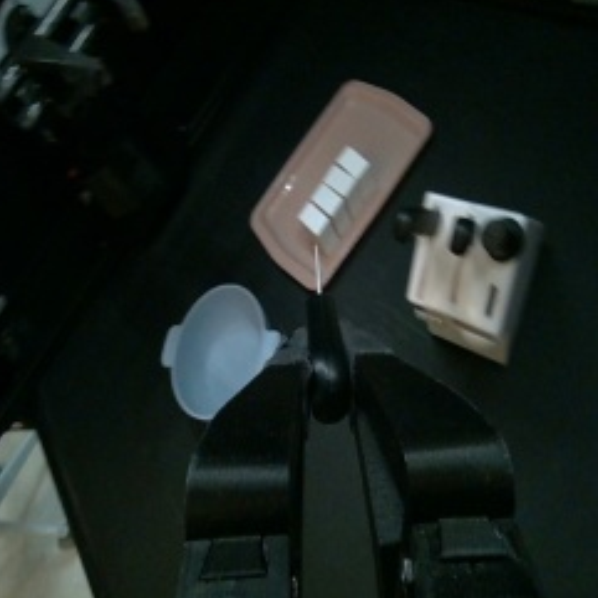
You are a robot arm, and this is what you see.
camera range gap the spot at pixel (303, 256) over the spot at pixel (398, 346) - 3.5 inches
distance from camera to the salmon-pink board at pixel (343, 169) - 17.8 inches
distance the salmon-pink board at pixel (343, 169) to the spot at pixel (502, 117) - 7.1 inches
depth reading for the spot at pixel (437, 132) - 18.0 inches
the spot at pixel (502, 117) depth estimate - 16.8 inches
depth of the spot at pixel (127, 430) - 19.8 inches
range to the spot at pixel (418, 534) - 2.8 inches
